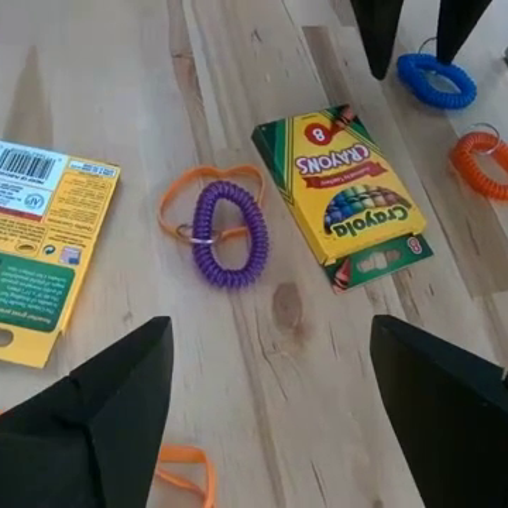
### To get the purple coil at (223, 277) sliding away from the orange coil at (477, 141), which side of it do I hit, right or left, camera view?
Right.

### Which way should the blue coil at (418, 64) be pushed to move it toward the middle of the photo, right or left?
Left.

### Would a person facing the camera see the purple coil at (223, 277) to the right of the blue coil at (418, 64)?
Yes.

